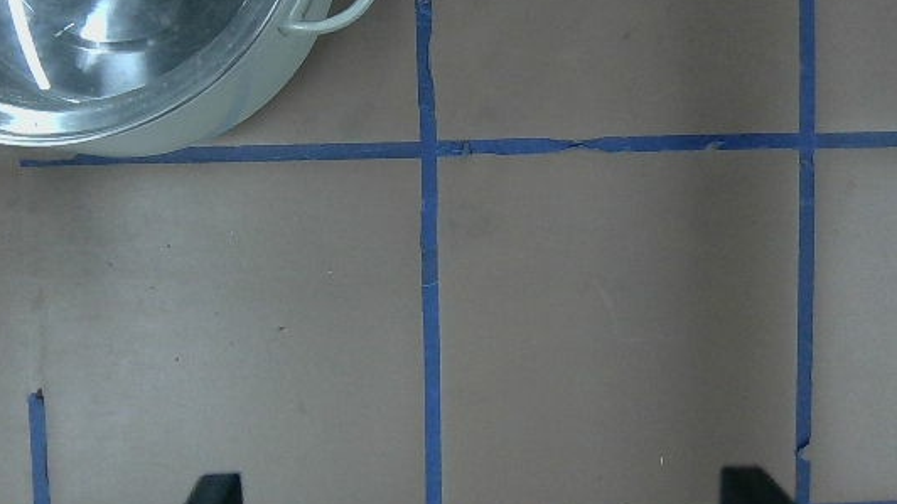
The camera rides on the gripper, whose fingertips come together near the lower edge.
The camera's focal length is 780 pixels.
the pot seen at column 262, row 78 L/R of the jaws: Left
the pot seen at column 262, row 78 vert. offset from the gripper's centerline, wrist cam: Up: 9.7 cm
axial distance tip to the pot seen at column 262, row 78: 23.9 cm
